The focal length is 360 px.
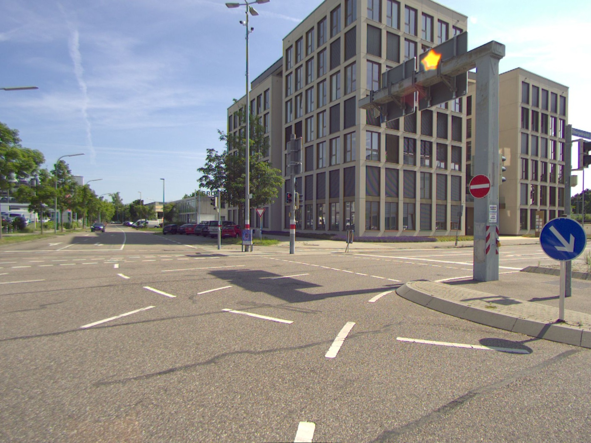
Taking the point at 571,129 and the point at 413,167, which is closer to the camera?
the point at 571,129

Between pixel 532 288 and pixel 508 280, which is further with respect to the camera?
pixel 508 280

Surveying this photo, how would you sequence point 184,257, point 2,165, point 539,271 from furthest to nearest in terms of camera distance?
point 2,165 > point 184,257 > point 539,271

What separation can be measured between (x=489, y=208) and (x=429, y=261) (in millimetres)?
4535

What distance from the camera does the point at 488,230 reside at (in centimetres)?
919

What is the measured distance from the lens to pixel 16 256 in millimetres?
14930

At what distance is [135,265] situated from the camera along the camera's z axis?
1184 centimetres

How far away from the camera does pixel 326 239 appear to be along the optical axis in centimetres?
3208

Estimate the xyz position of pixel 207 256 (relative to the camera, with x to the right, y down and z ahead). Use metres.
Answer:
(-3.83, 1.45, 15.96)

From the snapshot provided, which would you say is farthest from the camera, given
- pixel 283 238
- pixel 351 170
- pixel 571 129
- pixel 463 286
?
pixel 351 170

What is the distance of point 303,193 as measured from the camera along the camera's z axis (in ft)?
153

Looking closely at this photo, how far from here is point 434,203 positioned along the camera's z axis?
142 feet

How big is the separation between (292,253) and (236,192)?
16.7 metres

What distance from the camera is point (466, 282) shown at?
8.66m

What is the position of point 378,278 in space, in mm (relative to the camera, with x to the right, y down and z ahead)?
(2107, 1392, 9128)

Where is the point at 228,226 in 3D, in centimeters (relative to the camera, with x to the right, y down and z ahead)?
(-683, 46, 3760)

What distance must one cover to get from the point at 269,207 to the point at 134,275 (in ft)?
149

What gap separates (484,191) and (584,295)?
3.08 meters

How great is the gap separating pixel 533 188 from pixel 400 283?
57.9 metres

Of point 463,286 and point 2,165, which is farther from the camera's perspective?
point 2,165

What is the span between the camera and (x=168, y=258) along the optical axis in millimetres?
14362

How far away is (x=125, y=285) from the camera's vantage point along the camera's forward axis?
25.7 ft

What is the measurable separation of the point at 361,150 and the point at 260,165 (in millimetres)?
11576
